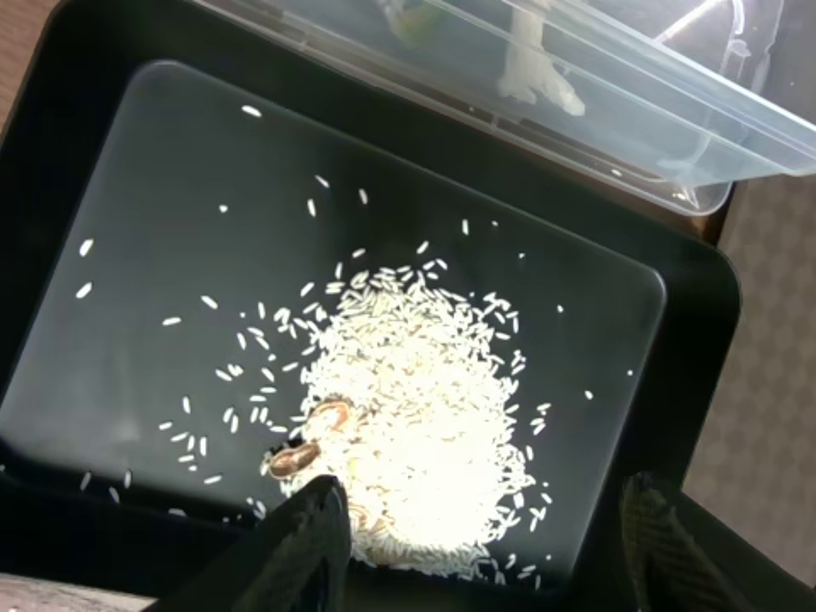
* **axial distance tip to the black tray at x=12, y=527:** 61 mm
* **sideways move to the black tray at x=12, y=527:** 156 mm left
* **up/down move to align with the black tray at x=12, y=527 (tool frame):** 75 mm down
